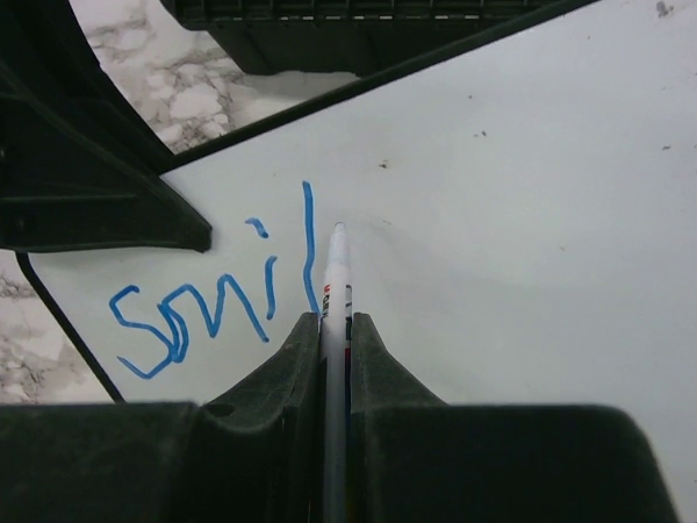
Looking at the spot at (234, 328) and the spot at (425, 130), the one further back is the spot at (234, 328).
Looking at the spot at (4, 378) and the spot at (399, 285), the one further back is the spot at (4, 378).
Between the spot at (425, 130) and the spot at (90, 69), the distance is 0.14 metres.
